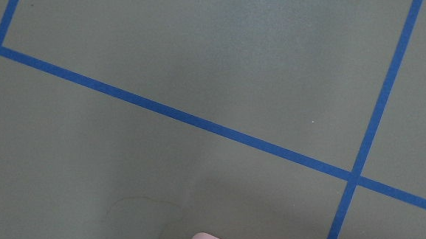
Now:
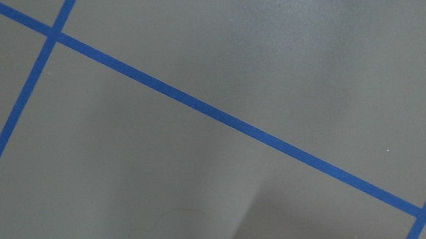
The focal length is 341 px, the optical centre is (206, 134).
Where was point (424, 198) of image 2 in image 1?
[352, 162]
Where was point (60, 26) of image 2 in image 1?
[0, 40]
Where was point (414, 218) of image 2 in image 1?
[345, 182]
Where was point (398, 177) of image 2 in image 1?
[325, 145]
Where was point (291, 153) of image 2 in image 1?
[225, 134]
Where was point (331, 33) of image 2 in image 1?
[248, 21]
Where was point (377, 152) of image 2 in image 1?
[303, 124]
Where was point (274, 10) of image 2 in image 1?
[194, 5]
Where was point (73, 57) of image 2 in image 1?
[15, 68]
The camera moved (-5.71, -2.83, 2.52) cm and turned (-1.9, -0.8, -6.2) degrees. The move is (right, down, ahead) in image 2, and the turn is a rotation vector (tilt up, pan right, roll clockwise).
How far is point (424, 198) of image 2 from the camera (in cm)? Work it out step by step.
Same point in image 1: (352, 162)
Lens distortion: small
With the camera's turn undone = (352, 162) rotated by (1.9, 0.8, 6.2) degrees = (354, 167)
Disparity in x = 354 - 424 = -70 px
Pixels from centre = 354 - 206 = 148 px
Depth = (focal length · move right - pixels from centre · move ahead) / disparity = (341 · (-5.71) - 148 · 2.52) / (-70) = (-1947.11 - 372.96) / (-70) = -2320.07 / (-70) = 33.1 cm
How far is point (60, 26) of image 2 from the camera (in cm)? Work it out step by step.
Same point in image 1: (0, 40)
Lens distortion: small
With the camera's turn undone = (0, 40) rotated by (1.9, 0.8, 6.2) degrees = (16, 7)
Disparity in x = 16 - 60 = -44 px
Pixels from centre = 16 - 206 = -190 px
Depth = (focal length · move right - pixels from centre · move ahead) / disparity = (341 · (-5.71) - (-190) · 2.52) / (-44) = (-1947.11 - (-478.8)) / (-44) = -1468.31 / (-44) = 33.4 cm
